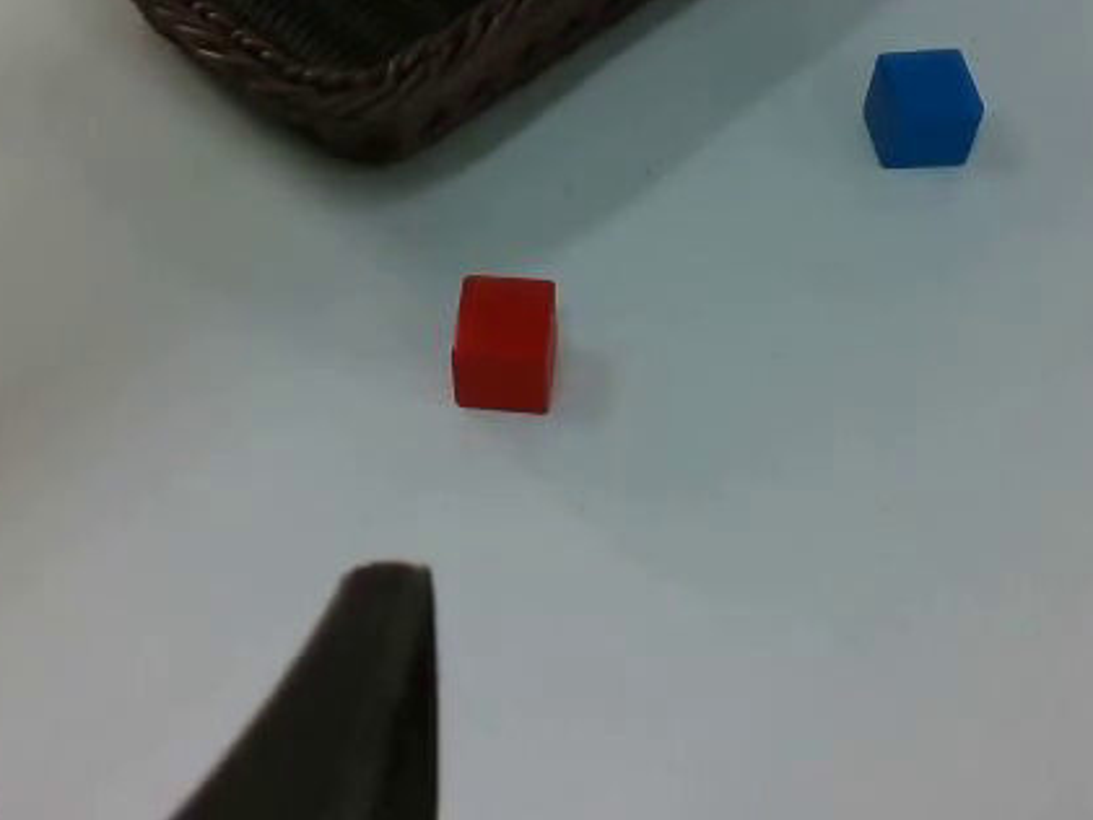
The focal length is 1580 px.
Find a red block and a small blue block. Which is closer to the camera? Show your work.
Red block: pixel (502, 341), depth: about 46.1 cm
Small blue block: pixel (922, 110), depth: about 52.8 cm
Comparison: 46.1 < 52.8
Closer to the camera: red block
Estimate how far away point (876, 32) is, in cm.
59.5
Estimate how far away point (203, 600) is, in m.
0.437
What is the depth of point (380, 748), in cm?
8.6
